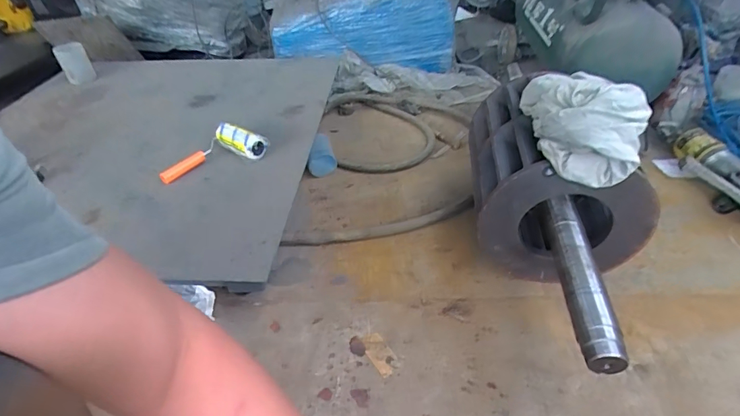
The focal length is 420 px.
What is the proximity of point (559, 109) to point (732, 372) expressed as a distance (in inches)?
20.18

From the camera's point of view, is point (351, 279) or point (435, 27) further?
point (435, 27)

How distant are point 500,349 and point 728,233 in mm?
646

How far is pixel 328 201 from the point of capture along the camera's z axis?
3.858 feet

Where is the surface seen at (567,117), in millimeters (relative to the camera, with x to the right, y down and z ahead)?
(302, -138, 636)

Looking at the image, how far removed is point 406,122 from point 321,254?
952mm

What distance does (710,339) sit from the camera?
72.3cm

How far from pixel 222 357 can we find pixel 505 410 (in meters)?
0.514

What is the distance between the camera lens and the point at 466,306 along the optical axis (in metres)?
0.805

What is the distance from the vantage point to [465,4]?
232.4 cm

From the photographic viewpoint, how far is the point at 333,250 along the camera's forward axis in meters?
0.972

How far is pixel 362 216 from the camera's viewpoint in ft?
3.607

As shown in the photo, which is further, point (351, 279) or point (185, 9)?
point (185, 9)

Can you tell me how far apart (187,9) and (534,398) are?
2595 millimetres

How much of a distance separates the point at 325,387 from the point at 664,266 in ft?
2.384

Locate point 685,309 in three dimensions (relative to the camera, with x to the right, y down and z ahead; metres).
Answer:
(0.589, 0.189, 0.777)

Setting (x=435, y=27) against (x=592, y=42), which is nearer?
(x=592, y=42)

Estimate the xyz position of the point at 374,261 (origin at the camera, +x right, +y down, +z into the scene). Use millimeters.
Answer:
(10, 120, 936)

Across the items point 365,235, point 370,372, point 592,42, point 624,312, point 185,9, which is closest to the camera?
point 370,372

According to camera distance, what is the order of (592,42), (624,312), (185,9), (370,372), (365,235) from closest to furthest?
1. (370,372)
2. (624,312)
3. (365,235)
4. (592,42)
5. (185,9)

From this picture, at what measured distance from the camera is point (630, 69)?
111.6cm

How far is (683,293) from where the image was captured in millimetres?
804

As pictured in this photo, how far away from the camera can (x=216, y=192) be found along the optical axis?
1.017m
